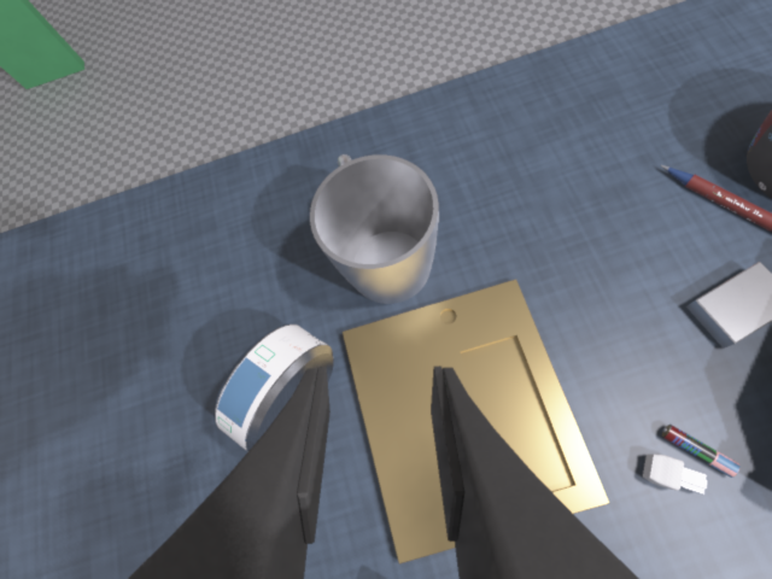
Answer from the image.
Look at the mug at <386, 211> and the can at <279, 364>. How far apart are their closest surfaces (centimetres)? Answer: 5
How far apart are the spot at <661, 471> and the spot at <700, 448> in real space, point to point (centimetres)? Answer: 3
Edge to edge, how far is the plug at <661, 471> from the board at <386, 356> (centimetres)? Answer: 3
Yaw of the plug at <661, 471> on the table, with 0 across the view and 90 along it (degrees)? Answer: 20
